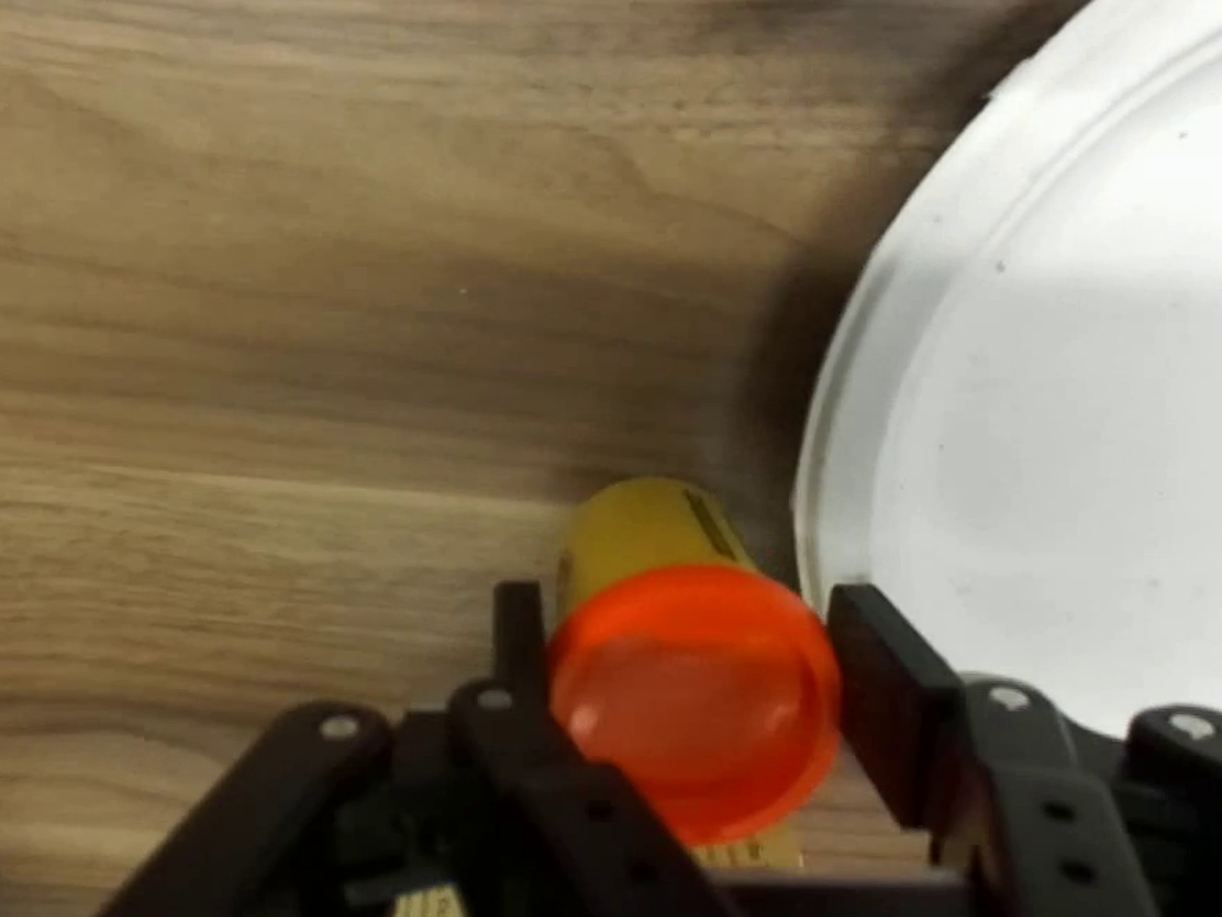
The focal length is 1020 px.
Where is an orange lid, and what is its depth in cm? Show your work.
Location: (695, 668)
Edge pixels: (605, 589), (809, 793)
Size in pixels = √((809 − 605)² + (793 − 589)²) = 288 px
Physical size ≈ 4.5 cm
Depth = focal length × physical size / size in pixels = 1020 × 4.5 / 288 = 15.9 cm
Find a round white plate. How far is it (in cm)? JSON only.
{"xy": [1094, 477], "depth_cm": 21.6}
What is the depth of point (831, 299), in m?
0.201
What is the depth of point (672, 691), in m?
0.156
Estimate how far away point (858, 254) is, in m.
0.197
